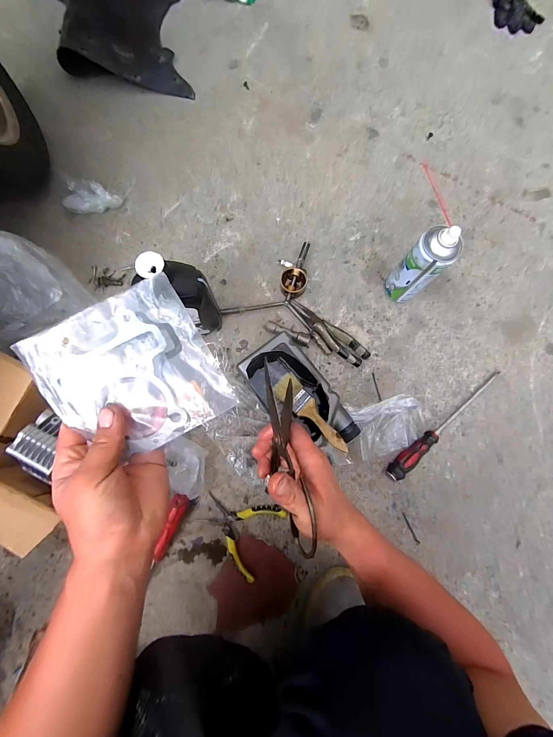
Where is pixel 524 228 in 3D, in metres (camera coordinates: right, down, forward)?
(0.546, -0.309, 0.647)

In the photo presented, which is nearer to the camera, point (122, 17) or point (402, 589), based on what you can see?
point (402, 589)

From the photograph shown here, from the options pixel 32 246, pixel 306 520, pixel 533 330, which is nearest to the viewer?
pixel 306 520

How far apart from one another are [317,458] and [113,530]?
0.616 ft

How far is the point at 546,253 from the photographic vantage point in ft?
2.099

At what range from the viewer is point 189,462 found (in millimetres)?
518

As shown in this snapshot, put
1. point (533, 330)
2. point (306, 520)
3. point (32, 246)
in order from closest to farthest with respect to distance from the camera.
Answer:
1. point (306, 520)
2. point (32, 246)
3. point (533, 330)

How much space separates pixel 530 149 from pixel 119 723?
1.168 m

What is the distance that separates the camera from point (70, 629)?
0.738 ft

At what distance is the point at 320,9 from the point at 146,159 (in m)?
0.587

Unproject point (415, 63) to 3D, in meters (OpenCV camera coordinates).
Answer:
(0.342, -0.750, 0.722)

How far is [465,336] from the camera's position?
1.979ft

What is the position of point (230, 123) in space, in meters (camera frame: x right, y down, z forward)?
(-0.106, -0.561, 0.673)

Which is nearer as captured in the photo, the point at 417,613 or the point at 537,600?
the point at 417,613

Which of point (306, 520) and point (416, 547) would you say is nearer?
point (306, 520)

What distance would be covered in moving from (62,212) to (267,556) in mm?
802

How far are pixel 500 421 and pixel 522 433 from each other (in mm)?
48

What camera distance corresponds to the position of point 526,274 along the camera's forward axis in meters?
0.627

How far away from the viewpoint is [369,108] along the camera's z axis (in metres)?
0.690

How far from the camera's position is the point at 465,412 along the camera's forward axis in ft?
1.856

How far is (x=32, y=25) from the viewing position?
0.708m

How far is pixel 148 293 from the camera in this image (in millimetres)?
256

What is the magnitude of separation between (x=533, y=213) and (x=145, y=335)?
85.7 centimetres
